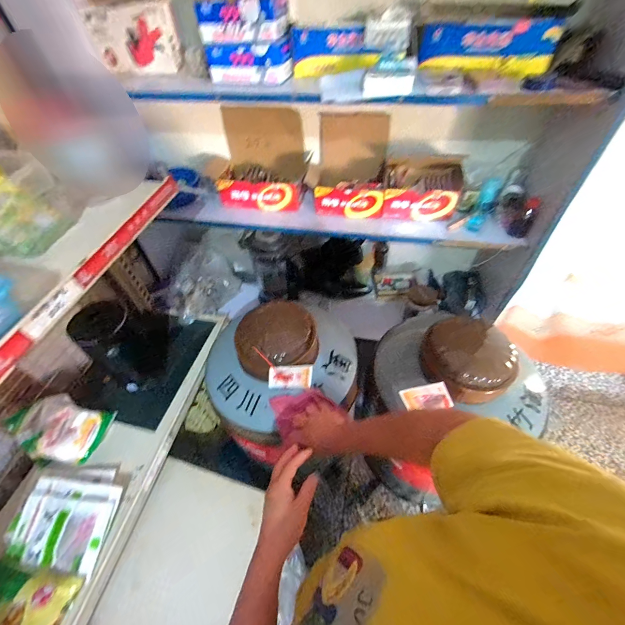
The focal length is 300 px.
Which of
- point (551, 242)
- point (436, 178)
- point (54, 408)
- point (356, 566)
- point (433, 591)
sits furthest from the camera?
point (551, 242)

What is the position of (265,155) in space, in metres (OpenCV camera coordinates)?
(-0.149, -0.496, 0.952)

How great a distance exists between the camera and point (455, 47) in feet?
2.006

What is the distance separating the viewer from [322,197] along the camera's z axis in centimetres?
86.5

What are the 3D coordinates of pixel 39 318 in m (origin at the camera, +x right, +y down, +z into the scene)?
(-0.392, 0.009, 0.434)

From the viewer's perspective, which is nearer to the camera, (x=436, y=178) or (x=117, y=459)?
(x=117, y=459)

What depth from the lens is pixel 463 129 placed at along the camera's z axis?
85.2 centimetres

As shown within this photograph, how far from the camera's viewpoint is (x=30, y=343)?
1.408ft

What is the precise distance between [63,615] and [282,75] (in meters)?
1.165

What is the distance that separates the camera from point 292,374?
65.0cm

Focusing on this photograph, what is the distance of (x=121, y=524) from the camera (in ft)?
2.183

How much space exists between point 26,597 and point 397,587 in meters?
0.752

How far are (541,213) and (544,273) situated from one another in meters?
0.857

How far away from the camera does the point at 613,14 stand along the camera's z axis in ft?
1.858

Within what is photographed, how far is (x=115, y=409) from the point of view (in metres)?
0.812

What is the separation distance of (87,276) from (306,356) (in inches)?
16.62

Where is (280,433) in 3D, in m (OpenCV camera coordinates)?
(-0.066, 0.253, 0.630)

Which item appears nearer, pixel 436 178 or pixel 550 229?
pixel 550 229

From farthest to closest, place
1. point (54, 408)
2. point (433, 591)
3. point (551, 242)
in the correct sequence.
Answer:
1. point (551, 242)
2. point (54, 408)
3. point (433, 591)

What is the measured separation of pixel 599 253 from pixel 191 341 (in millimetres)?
1549

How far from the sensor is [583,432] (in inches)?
55.39

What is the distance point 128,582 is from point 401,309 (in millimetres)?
1004
